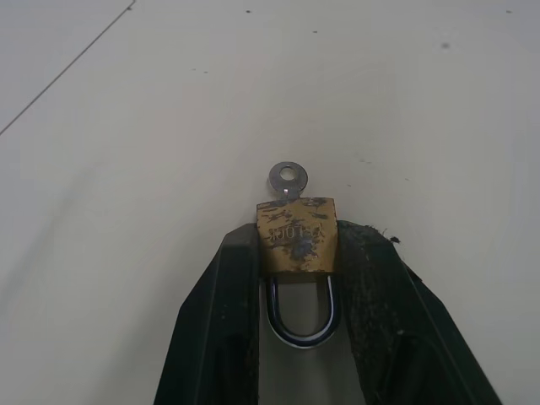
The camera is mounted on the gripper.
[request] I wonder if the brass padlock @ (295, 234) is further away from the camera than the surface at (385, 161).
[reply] No.
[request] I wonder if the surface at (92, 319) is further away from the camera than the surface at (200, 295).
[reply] Yes.
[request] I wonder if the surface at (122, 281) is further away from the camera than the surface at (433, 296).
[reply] Yes.
